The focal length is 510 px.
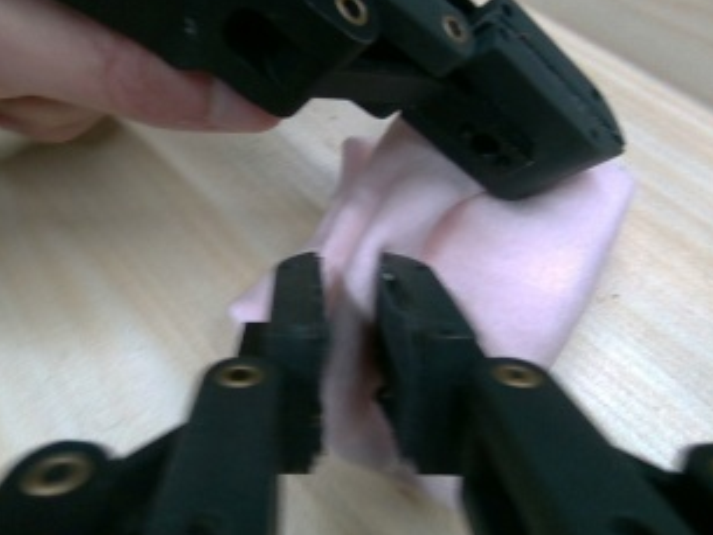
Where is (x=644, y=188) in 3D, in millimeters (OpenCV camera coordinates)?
(76, -21, 143)

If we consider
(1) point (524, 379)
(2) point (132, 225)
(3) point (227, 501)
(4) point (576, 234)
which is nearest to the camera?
(3) point (227, 501)

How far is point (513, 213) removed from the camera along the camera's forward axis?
9.7 centimetres

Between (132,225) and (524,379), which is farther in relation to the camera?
(132,225)

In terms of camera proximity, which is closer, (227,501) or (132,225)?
(227,501)

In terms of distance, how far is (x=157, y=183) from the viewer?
151mm

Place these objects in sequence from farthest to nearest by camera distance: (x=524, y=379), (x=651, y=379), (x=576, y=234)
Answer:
(x=651, y=379)
(x=576, y=234)
(x=524, y=379)

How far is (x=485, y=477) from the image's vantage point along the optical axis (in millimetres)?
64

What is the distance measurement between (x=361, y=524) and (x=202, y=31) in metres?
0.101

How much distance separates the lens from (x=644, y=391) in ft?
0.399

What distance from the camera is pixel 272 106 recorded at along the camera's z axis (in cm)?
7.4

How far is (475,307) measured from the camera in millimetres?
94

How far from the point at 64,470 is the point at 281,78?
57mm

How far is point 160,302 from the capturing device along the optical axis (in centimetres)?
13.4

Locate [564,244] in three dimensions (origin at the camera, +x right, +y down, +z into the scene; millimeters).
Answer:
(38, -4, 97)

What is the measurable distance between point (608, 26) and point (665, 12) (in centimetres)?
1.8

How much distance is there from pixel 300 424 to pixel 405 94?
5.7 cm

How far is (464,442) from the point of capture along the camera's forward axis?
0.071 m

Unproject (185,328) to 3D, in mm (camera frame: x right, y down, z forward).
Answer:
(-45, 16, 131)

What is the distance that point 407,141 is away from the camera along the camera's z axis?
0.097 metres

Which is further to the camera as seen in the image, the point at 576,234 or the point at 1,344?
the point at 1,344

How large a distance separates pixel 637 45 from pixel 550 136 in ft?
0.305

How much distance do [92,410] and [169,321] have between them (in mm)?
29
